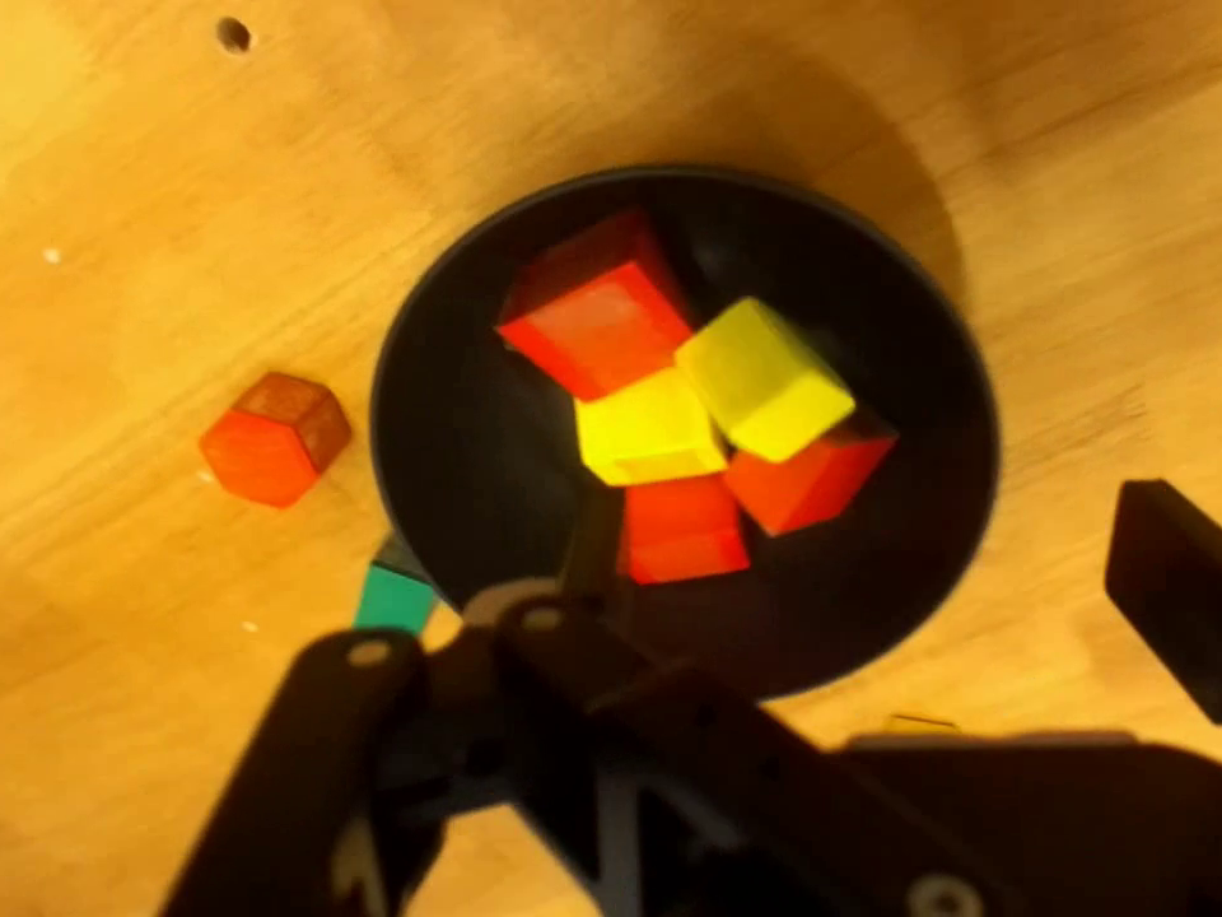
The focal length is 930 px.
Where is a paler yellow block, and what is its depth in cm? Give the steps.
Position in the image: (764, 381)
Opposite edges: (714, 320), (810, 444)
Size in the image = √((810 - 714)² + (444 - 320)²) = 157 px
Physical size ≈ 4.4 cm
Distance from the camera = focal length × physical size / size in the image = 930 × 4.4 / 157 = 26.1 cm
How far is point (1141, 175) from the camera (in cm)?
26.5
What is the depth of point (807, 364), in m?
0.255
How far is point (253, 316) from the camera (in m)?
0.310
